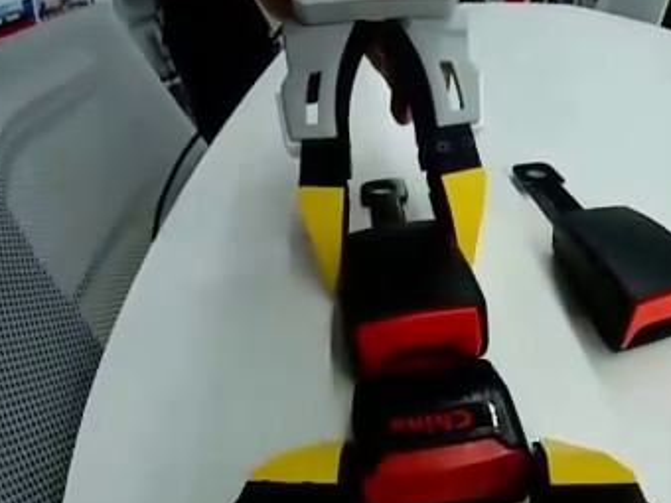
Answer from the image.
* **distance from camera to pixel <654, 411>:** 4.4 inches
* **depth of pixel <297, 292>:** 8.2 inches
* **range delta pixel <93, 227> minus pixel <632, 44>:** -13.5 inches
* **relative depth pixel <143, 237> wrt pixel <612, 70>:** -6.2 inches
